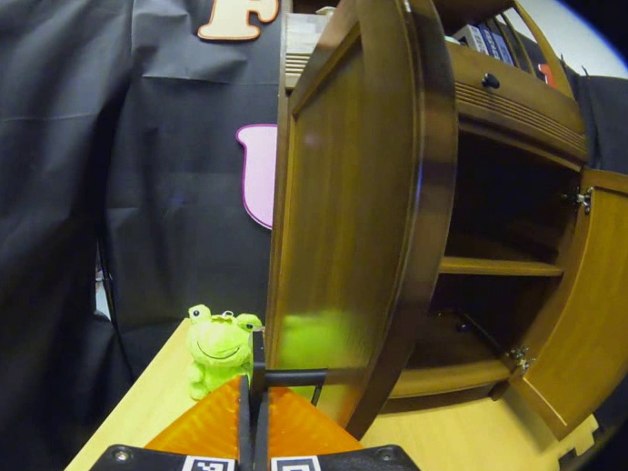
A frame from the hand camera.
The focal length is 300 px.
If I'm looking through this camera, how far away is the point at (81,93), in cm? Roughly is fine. 35
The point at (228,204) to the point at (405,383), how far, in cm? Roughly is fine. 58
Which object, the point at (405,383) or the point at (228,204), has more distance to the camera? point at (228,204)
